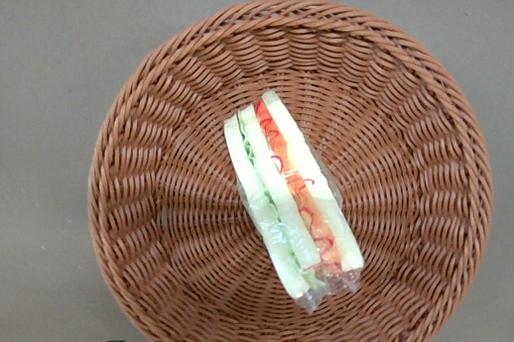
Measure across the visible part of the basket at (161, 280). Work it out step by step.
Actual size ≈ 28.9 cm
Opposite edges: (88, 197), (491, 197)
Size in the image = 491 - 88 = 403 px
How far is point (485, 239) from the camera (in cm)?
27.9
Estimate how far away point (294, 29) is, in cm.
25.4
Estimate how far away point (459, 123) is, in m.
0.257
